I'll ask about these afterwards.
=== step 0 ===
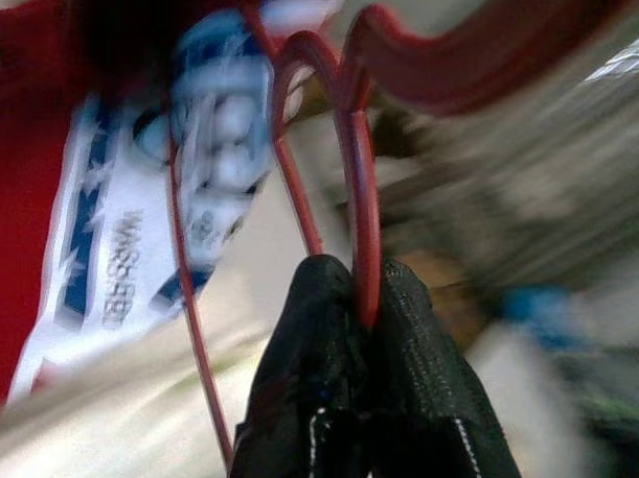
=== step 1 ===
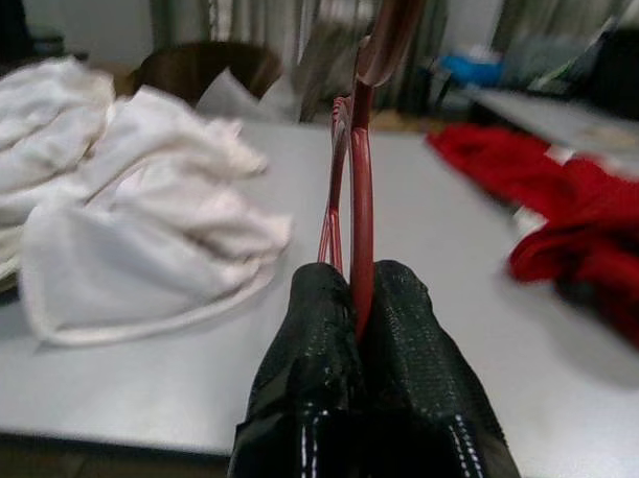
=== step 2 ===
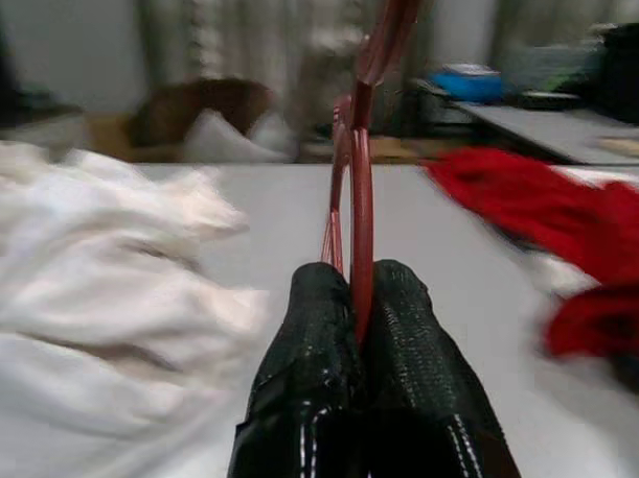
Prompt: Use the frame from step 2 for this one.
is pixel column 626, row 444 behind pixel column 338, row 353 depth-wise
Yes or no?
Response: Yes.

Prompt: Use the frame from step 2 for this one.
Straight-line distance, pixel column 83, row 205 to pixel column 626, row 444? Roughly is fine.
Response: ~37 cm.

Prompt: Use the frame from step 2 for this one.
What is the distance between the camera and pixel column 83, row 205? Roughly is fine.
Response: ~29 cm.

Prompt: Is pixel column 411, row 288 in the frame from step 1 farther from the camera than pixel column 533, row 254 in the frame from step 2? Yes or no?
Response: No.

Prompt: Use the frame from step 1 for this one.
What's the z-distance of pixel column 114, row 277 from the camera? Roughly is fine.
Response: ~29 cm.

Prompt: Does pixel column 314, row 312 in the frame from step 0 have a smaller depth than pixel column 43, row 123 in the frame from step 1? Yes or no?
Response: Yes.

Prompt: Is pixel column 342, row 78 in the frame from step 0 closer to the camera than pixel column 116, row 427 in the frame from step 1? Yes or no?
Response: Yes.

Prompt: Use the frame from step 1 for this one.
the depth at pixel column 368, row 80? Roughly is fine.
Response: ~8 cm.

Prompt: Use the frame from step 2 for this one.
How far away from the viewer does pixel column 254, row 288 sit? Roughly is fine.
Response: ~39 cm.

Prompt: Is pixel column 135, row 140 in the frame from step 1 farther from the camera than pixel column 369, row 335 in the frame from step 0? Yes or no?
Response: Yes.

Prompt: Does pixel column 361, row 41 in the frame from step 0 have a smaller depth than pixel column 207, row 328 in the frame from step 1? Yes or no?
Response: Yes.

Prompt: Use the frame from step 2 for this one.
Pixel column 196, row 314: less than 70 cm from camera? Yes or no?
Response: Yes.

